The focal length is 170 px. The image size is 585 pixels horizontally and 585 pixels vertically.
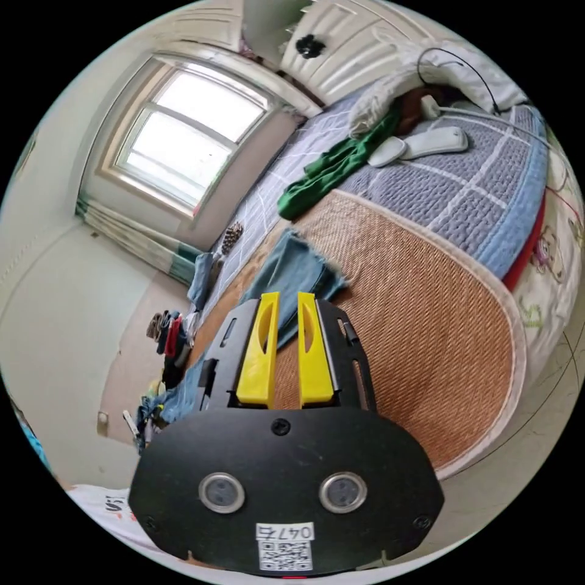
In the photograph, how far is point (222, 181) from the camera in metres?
1.82

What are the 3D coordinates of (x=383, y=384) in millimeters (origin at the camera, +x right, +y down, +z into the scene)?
(102, 99, 165)

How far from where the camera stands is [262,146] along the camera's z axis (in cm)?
160.8

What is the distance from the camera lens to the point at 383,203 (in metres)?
0.26

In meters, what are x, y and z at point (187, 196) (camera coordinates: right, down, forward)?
(-1.665, -1.574, 2.085)

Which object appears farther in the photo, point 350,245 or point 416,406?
point 350,245

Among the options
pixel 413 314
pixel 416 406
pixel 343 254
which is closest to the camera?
pixel 416 406

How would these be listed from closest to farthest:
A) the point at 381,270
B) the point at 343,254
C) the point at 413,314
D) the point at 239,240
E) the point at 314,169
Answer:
the point at 413,314 → the point at 381,270 → the point at 343,254 → the point at 314,169 → the point at 239,240

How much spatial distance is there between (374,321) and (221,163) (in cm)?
284.2

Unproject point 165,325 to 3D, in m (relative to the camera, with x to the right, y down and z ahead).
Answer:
(-0.864, 0.187, 0.942)

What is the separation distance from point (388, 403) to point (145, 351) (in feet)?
7.20

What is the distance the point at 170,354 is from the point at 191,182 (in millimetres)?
2516

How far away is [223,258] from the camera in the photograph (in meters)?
1.24

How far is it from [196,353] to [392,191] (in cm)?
111.6

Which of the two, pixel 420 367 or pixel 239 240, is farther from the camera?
pixel 239 240

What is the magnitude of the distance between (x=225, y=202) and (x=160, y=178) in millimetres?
1281

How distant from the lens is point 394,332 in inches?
7.13

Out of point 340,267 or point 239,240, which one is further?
point 239,240

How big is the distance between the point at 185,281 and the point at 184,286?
99mm

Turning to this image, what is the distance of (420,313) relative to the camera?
16.4cm

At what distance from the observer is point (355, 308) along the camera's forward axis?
0.24m

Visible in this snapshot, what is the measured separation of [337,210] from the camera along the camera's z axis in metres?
0.37

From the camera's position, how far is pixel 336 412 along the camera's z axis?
48mm
